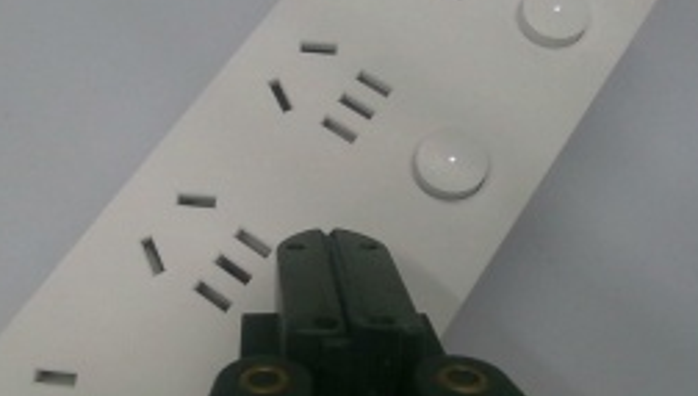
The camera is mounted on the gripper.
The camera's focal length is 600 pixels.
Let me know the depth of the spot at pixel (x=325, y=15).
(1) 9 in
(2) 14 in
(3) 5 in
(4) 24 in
3
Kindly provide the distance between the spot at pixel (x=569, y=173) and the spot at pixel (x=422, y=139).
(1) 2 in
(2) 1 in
1
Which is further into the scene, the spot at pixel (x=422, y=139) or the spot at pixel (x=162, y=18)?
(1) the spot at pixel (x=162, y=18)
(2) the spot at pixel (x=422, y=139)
1
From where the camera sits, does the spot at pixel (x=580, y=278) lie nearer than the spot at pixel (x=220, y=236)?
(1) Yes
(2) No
2
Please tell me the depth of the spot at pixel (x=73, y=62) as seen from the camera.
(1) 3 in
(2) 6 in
2
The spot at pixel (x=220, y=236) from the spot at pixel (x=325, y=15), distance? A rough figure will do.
2 in
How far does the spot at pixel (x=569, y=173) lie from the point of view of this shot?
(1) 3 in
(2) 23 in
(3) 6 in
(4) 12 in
3
